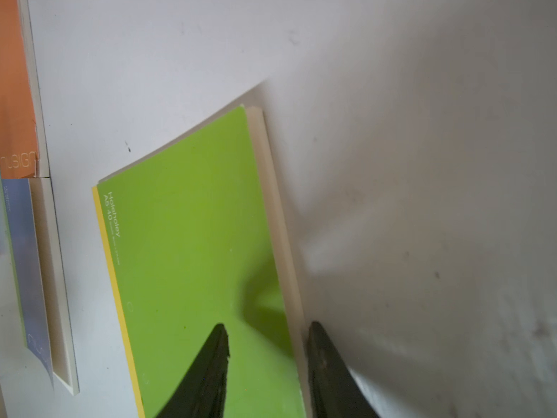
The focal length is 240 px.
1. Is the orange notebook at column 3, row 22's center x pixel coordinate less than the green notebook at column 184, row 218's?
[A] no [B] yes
[B]
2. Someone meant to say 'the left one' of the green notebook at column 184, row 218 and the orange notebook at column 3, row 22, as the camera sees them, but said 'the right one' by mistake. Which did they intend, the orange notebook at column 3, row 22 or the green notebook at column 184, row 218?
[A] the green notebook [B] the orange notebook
[B]
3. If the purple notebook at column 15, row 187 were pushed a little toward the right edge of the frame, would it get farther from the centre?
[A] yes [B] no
[B]
